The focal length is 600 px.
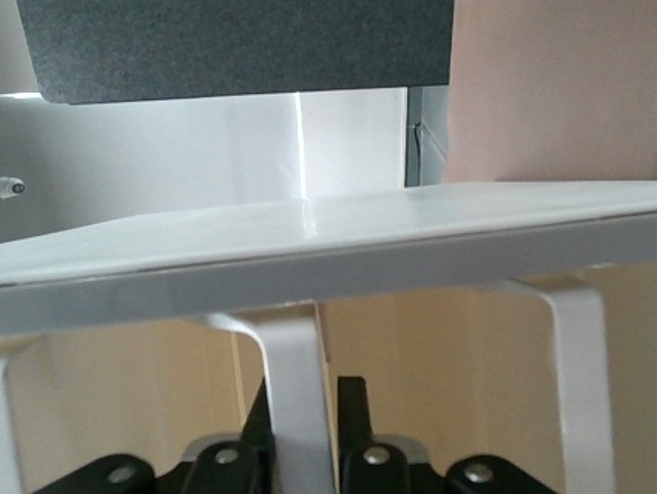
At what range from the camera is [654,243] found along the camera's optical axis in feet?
0.43

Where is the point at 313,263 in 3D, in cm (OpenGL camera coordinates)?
(-0.3, -0.3, -12.9)

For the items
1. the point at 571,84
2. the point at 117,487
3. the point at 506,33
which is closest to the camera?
the point at 117,487

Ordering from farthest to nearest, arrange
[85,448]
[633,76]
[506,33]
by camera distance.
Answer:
[506,33], [633,76], [85,448]

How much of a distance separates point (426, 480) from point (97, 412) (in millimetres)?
103

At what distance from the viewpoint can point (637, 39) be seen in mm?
257

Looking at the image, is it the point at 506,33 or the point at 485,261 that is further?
the point at 506,33

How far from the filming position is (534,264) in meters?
0.13

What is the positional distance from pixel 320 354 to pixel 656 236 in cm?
7.9

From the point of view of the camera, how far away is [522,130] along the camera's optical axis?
0.40 metres

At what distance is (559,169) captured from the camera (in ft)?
1.16

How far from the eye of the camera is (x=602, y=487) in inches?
5.59

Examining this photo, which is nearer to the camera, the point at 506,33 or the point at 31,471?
the point at 31,471

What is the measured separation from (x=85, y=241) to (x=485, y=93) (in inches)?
13.83

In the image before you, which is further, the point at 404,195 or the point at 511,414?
the point at 404,195

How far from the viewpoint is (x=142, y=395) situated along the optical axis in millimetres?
220

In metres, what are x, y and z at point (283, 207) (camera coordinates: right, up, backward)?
(-0.025, 0.022, -0.335)

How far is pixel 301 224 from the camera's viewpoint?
195mm

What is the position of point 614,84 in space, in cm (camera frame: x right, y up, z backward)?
(13.9, 7.9, -28.0)

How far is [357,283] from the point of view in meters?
0.13

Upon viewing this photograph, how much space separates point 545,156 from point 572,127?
0.04 m

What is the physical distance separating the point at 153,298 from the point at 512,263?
0.08 metres

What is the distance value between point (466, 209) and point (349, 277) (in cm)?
7.6
